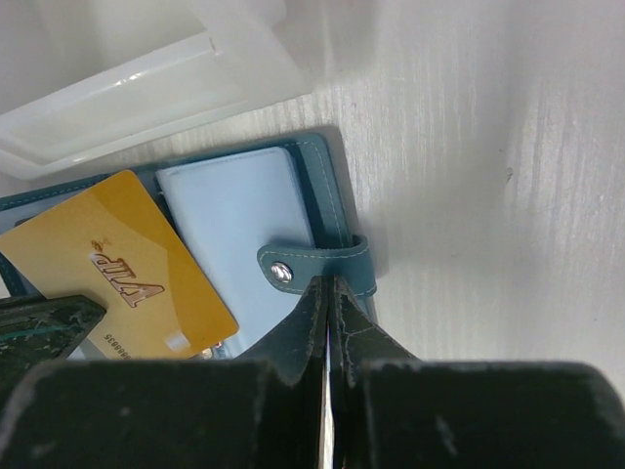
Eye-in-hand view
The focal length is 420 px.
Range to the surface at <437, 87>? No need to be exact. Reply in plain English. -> Roughly 13 cm from the viewpoint.
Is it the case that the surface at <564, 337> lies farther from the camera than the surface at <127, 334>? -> no
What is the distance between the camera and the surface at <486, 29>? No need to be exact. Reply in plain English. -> Depth: 12 cm.
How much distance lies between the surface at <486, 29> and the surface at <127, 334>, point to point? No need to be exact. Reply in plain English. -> Straight line: 18 cm.
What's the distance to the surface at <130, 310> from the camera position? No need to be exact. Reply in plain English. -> Maybe 18 cm.
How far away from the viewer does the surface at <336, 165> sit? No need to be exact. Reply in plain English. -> Maybe 15 cm.
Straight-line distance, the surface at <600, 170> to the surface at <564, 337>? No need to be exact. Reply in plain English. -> That's roughly 6 cm.
